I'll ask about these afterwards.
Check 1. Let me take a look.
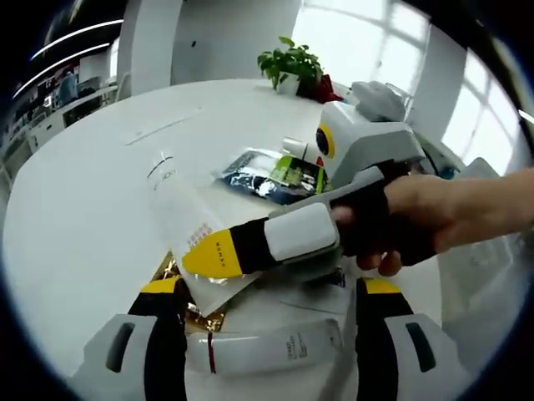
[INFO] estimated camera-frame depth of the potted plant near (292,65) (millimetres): 689
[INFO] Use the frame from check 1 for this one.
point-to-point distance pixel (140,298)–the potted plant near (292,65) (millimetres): 973
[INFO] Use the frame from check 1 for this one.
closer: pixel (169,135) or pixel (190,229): pixel (190,229)
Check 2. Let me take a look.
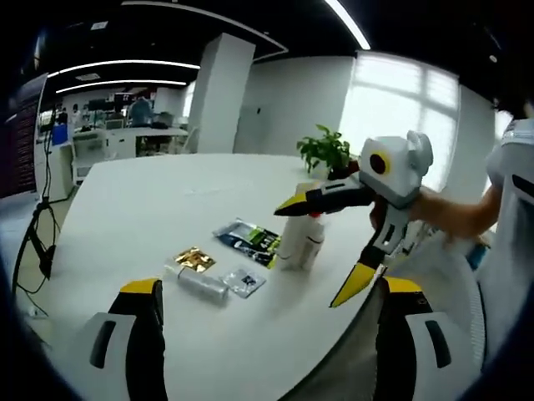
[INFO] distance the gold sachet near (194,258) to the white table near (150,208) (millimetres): 236
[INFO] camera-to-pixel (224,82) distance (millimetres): 2386
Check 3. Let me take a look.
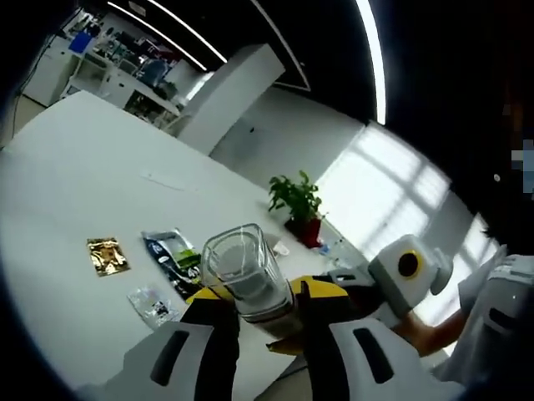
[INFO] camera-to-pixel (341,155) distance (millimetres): 2529
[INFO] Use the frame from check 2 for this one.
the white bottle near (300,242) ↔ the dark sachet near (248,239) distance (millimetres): 133
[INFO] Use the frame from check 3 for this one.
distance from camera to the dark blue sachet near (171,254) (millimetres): 291
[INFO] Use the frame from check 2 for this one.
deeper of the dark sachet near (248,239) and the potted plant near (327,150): potted plant
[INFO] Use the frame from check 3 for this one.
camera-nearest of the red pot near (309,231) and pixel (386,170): red pot near (309,231)
